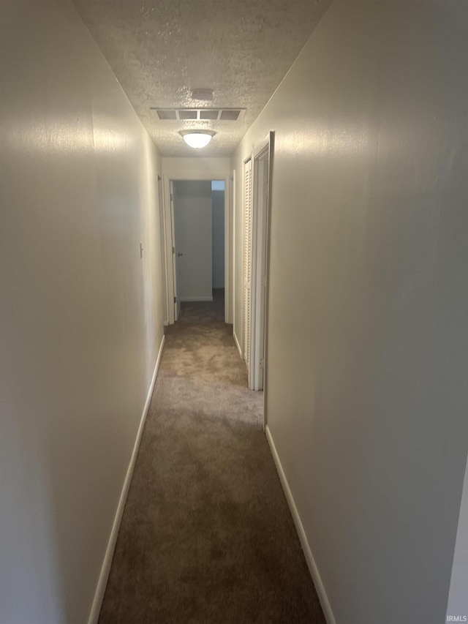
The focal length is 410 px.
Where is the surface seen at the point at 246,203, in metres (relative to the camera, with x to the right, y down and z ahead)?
(0.12, -1.05, 3.97)

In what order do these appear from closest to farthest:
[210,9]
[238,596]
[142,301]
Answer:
1. [210,9]
2. [238,596]
3. [142,301]

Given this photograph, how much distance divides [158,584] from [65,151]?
5.95ft

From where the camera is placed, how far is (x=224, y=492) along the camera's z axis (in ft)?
7.95

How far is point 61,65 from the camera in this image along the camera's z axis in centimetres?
133

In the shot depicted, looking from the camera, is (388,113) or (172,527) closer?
(388,113)

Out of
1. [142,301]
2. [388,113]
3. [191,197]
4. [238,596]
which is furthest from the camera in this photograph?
[191,197]

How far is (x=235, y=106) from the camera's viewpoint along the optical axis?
9.27ft

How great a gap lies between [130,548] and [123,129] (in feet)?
7.56

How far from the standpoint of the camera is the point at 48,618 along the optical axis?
117 centimetres

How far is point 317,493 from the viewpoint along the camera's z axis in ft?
5.82

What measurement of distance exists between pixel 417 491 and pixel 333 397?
0.60m

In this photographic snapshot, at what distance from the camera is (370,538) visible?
1225 millimetres

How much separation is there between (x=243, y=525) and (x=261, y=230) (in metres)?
2.29

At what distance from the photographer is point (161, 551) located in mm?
1997

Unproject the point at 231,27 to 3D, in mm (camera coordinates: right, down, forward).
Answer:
(-10, -1132, 1631)

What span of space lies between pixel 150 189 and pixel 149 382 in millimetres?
1861

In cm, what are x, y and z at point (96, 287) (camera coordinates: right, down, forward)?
(-58, -11, 173)

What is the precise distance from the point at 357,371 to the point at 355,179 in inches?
24.1

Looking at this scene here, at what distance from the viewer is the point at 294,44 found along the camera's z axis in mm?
1805

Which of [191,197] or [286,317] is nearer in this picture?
[286,317]

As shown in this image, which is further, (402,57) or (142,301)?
(142,301)

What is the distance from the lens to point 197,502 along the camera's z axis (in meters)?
2.34
